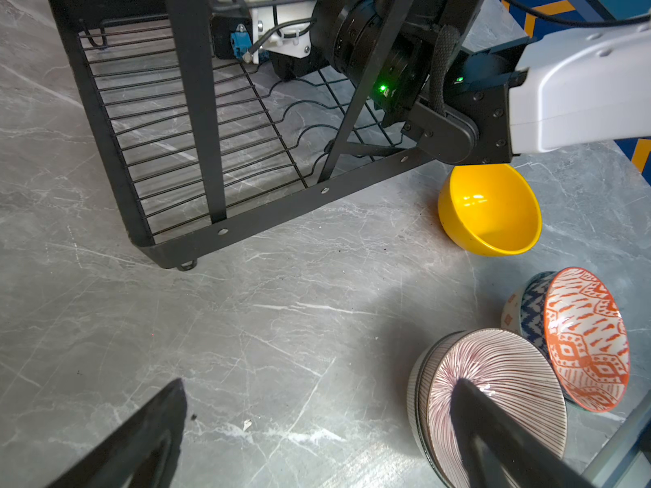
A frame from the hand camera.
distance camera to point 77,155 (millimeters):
264
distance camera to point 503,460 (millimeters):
75
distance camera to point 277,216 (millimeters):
252
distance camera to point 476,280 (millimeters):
331
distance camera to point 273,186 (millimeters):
302
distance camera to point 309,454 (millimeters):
233
